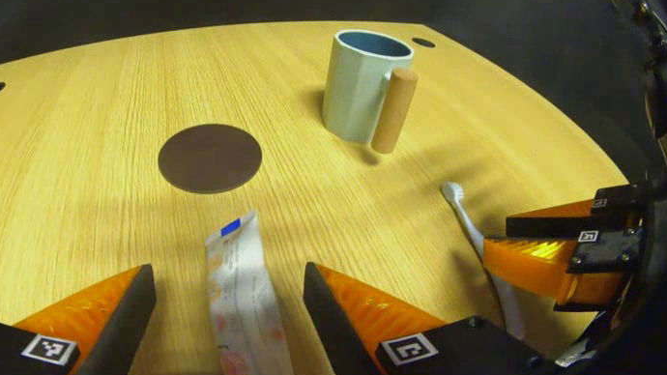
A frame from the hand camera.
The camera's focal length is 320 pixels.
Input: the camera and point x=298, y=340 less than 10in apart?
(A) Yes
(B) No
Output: (A)
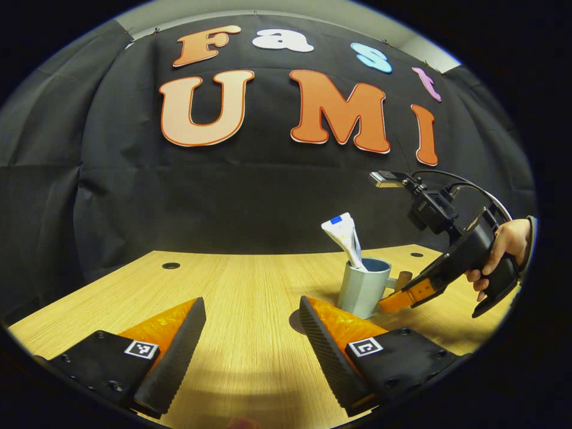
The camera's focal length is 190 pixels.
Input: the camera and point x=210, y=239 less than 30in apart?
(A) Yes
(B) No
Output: (A)
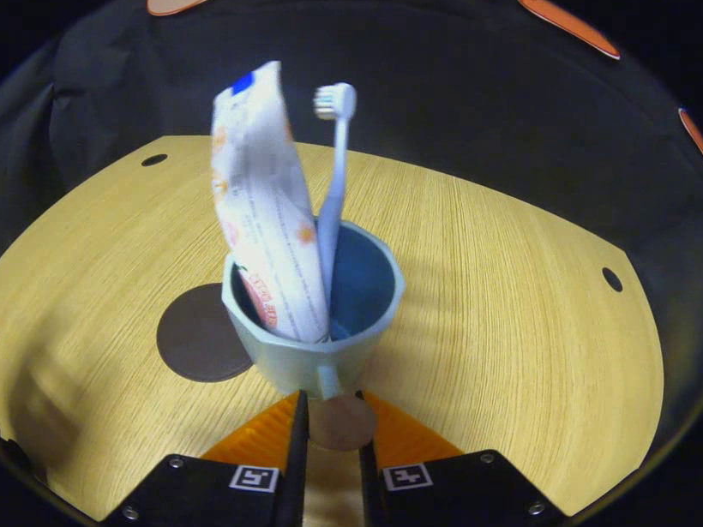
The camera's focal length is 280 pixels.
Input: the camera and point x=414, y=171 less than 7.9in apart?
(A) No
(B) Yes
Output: (A)
